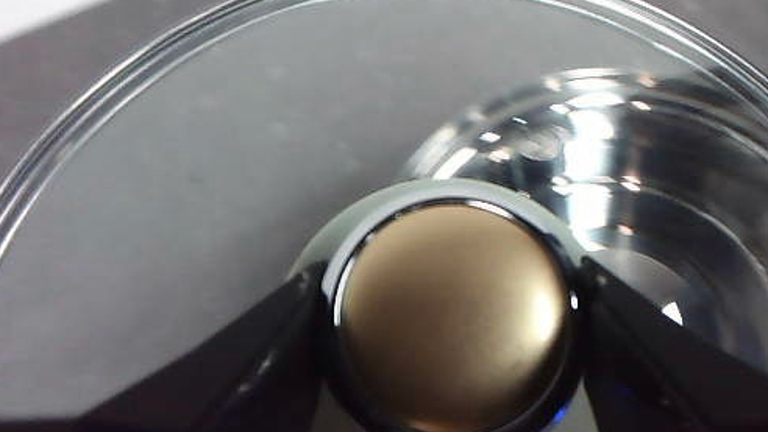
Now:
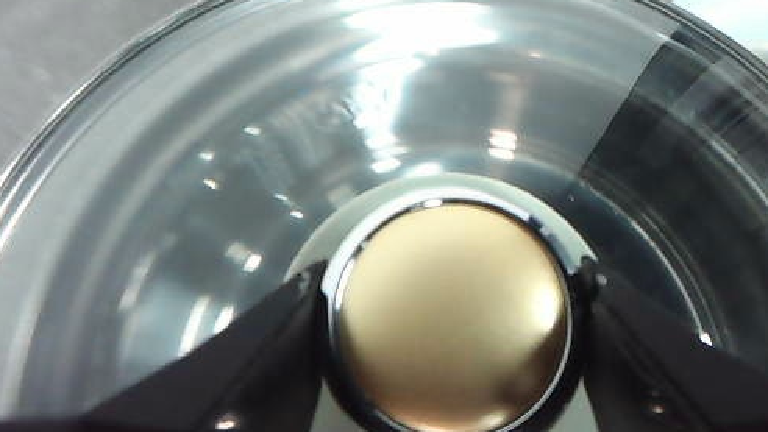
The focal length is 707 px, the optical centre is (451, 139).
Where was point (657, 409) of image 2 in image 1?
on the gripper
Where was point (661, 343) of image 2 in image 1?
on the gripper
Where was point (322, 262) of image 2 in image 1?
on the gripper
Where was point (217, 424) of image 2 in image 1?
on the gripper
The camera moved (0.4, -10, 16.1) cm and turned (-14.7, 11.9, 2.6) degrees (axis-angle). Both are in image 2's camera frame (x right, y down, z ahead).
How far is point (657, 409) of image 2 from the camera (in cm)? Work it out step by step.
Match in image 1: it moves with the camera, so can't triangulate
Depth by eye ≈ 9.8 cm
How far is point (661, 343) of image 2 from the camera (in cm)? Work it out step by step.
Match in image 1: it moves with the camera, so can't triangulate
Depth by eye ≈ 9.7 cm
